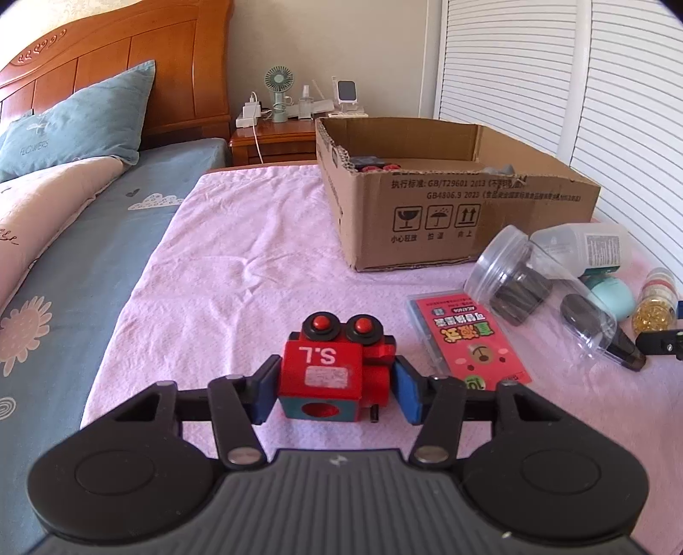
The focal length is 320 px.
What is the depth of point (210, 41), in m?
0.767
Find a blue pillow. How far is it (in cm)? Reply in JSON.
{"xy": [100, 120], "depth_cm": 63.5}
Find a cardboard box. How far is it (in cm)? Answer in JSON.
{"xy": [437, 211], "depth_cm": 20.9}
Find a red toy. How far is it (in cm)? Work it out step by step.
Location: (335, 365)
Edge pixels: (281, 362), (389, 371)
Size in the image = sqrt((389 - 281)^2 + (371 - 362)^2) = 108 px
Real size ≈ 4.6 cm
Depth = focal length * real size / size in the image = 320 * 4.6 / 108 = 13.6 cm
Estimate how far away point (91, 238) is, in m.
0.439
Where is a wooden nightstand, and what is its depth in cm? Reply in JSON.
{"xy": [285, 141], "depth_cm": 84.4}
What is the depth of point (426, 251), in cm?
23.0
